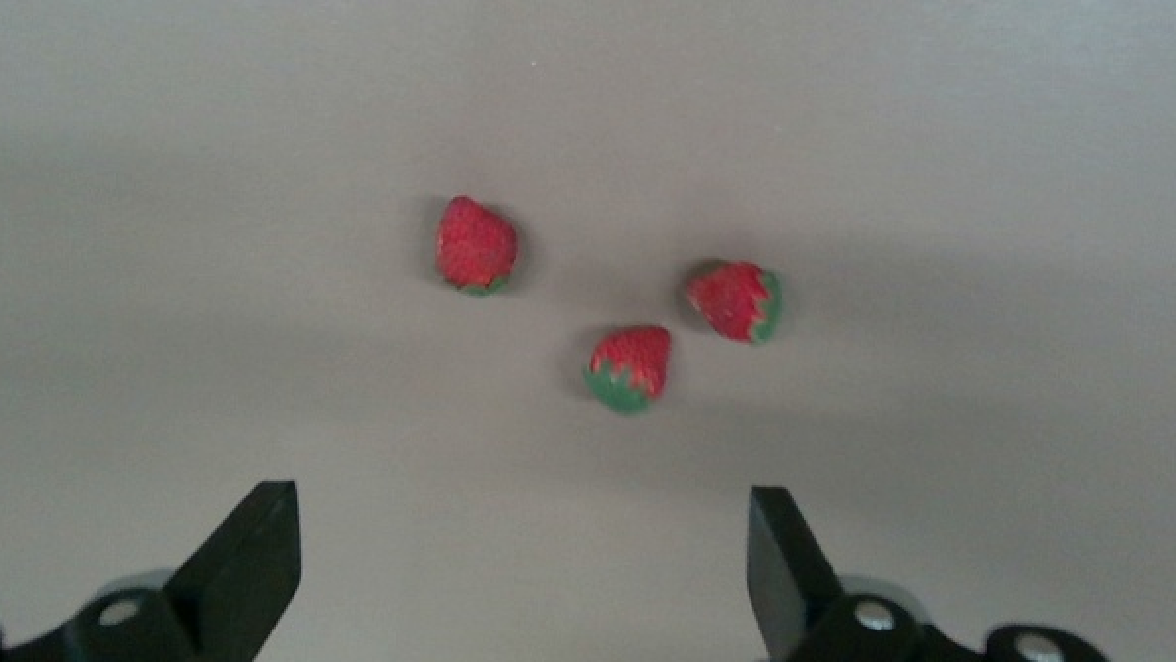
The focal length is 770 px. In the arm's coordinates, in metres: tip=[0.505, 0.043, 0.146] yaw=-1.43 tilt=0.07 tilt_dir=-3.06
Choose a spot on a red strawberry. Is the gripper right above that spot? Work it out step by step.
Red strawberry: at (473, 239)
Spot straight below the gripper: (553, 302)
Gap right in the image ≈ -0.028 m
Gap up in the image ≈ 0.031 m
Image right, in the arm's axes = (cos(yaw), sin(yaw)) = (cos(-1.43), sin(-1.43)) = (0.140, -0.990)
Image up, in the arm's axes = (-sin(yaw), cos(yaw)) = (0.990, 0.140)
Move = gap right × image right + gap up × image up = -0.028 × (0.140, -0.990) + 0.031 × (0.990, 0.140) = (0.027, 0.032) m
New position = tip + move = (0.505, 0.043) + (0.027, 0.032) = (0.532, 0.075) m
Length of the move = √(0.027² + 0.032²) = 0.042 m
Lined up (within 0.02 m)? 0.042 ≥ 0.02, so no
